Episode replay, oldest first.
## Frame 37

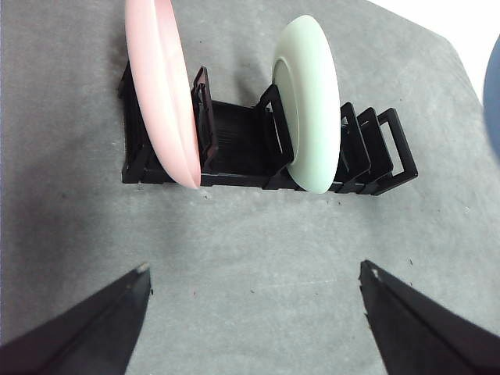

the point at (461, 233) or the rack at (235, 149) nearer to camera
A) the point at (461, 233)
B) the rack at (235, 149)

B

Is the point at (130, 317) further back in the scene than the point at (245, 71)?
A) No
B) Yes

A

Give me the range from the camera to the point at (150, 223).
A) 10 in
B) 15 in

B

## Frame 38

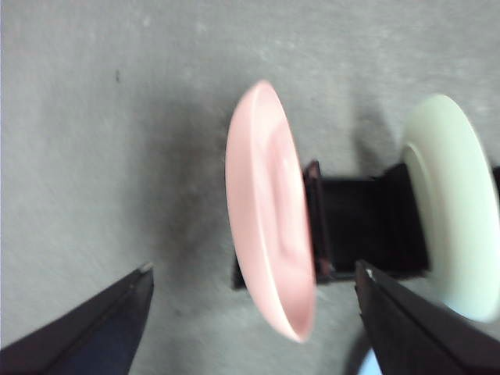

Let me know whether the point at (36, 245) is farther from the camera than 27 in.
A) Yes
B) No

B

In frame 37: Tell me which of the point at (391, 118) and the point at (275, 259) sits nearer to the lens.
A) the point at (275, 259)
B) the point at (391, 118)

A

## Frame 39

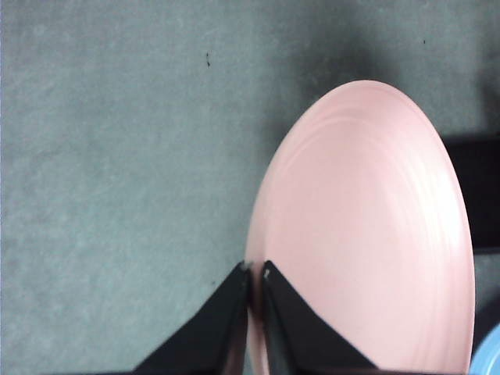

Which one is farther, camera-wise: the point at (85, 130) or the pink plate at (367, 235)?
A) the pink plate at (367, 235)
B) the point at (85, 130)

B

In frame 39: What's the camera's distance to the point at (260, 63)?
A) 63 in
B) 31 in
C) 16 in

C

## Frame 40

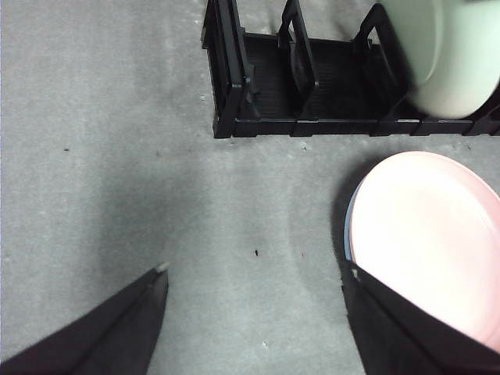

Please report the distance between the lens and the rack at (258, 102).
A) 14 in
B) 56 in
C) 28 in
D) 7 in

A

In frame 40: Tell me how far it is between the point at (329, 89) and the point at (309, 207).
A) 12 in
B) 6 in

B

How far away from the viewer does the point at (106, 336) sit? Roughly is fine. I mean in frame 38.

4 in

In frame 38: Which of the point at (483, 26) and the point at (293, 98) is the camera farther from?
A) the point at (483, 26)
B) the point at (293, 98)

A

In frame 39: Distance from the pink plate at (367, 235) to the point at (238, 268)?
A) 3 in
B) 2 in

A

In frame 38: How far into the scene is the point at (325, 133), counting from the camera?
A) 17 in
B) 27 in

A

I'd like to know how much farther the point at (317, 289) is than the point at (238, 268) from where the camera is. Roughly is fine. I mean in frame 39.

1 in

